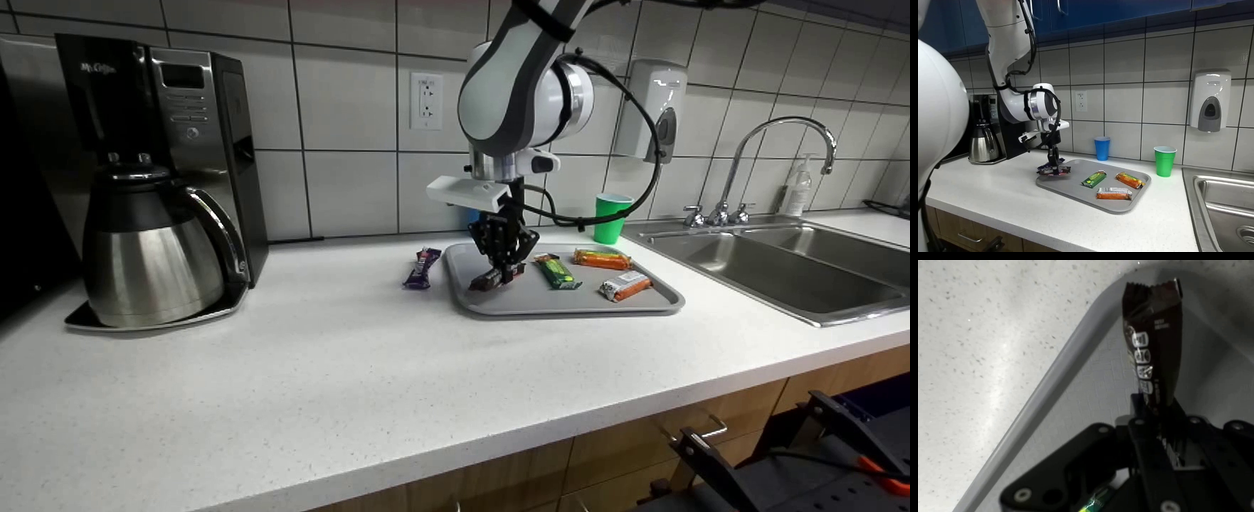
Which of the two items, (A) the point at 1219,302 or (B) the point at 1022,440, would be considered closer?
(A) the point at 1219,302

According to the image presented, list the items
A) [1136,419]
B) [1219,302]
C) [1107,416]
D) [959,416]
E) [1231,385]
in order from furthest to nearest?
[959,416] → [1107,416] → [1231,385] → [1219,302] → [1136,419]

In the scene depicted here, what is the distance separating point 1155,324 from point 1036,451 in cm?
18.1

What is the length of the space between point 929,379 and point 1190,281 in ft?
0.73

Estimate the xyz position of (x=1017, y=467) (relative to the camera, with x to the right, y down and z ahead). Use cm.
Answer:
(-6.8, 8.1, 26.4)

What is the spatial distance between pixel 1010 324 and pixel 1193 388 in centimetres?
15.2

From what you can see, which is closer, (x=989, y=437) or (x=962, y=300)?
(x=962, y=300)

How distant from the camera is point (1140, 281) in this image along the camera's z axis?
0.16 meters

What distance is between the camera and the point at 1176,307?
0.12 m

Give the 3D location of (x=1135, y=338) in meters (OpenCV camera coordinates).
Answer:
(0.024, -0.023, 0.123)

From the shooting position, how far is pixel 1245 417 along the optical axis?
20.3cm

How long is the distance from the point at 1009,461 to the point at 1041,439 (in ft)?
0.14

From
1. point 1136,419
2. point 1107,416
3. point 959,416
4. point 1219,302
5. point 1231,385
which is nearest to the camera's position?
point 1136,419

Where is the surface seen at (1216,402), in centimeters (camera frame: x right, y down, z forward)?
(10.6, 1.4, 20.1)

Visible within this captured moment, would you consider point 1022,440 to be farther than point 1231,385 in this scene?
Yes

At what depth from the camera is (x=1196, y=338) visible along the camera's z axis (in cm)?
18.1

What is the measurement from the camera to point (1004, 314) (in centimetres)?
19.7

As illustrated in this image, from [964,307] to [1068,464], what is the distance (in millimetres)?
157

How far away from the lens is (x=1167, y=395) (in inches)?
5.30

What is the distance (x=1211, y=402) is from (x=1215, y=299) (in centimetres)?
8.1

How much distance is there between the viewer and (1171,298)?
0.382ft

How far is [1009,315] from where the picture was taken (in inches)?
7.74

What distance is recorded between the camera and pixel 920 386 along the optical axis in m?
0.24
